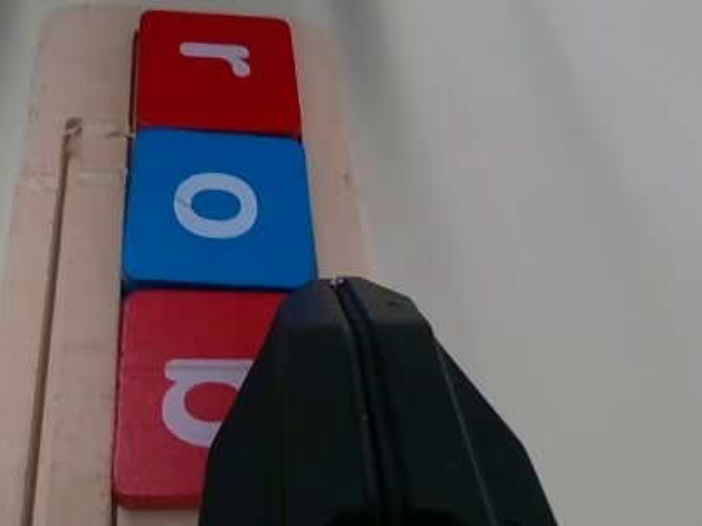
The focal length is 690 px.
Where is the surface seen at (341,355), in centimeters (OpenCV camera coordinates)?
(-0.1, 0.9, 6.8)

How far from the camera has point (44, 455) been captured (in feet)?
0.294

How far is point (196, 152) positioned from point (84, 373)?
0.131 feet

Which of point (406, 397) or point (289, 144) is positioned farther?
point (289, 144)

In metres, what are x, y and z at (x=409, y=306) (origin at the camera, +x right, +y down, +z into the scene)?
(0.007, 0.005, 0.084)

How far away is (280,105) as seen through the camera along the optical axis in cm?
12.1

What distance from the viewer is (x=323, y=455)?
0.200ft

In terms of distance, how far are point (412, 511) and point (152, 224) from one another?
0.200 ft

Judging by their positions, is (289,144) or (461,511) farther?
(289,144)

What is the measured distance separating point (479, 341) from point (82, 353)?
0.228 ft

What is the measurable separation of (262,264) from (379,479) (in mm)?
48

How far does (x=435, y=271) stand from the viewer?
5.22 inches

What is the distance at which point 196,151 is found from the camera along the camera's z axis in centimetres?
11.1

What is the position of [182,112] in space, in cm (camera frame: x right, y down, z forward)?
(-2.9, -2.6, 11.5)

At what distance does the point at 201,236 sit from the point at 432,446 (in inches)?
2.09

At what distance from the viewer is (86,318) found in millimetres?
97

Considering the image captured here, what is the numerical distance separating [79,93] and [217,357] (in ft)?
0.194

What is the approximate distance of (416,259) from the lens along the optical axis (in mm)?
133

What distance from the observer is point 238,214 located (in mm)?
107

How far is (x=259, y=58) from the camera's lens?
12.5 cm

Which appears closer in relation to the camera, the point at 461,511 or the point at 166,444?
the point at 461,511
